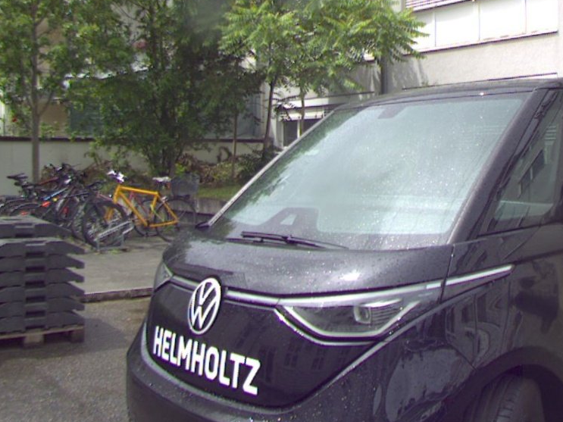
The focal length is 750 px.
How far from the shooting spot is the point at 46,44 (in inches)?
542

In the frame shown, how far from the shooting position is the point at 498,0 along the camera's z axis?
1504cm

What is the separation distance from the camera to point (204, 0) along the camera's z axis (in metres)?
14.6

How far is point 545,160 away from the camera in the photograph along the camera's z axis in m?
5.29

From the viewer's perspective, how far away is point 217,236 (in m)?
3.75

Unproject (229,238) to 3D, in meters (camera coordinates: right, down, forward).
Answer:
(-0.23, 0.12, 3.44)

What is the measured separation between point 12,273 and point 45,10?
928 centimetres

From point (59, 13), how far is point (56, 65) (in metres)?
1.39

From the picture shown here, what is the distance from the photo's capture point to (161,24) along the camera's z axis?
14.7m

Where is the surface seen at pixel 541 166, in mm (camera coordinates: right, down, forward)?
(1888, -313, 5317)

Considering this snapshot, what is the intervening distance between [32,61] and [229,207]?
11.7 metres

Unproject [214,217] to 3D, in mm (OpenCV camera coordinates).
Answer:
(-335, 30, 3901)

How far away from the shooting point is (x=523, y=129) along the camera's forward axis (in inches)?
117

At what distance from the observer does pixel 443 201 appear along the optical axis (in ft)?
15.5

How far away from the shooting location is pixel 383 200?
182 inches

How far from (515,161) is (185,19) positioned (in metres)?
12.7
